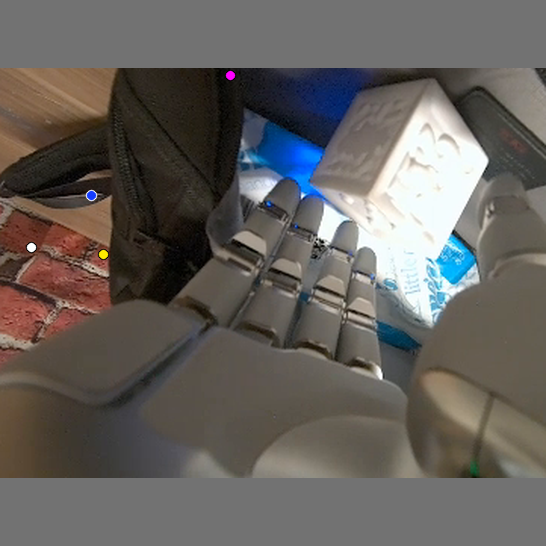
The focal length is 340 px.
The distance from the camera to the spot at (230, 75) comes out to one hundred thirty millimetres.
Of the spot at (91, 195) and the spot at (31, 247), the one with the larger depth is the spot at (31, 247).
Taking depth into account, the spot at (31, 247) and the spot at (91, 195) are three hundred twenty-nine millimetres apart.
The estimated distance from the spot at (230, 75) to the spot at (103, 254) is five hundred ninety-four millimetres.
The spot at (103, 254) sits six hundred sixty-two millimetres from the camera.
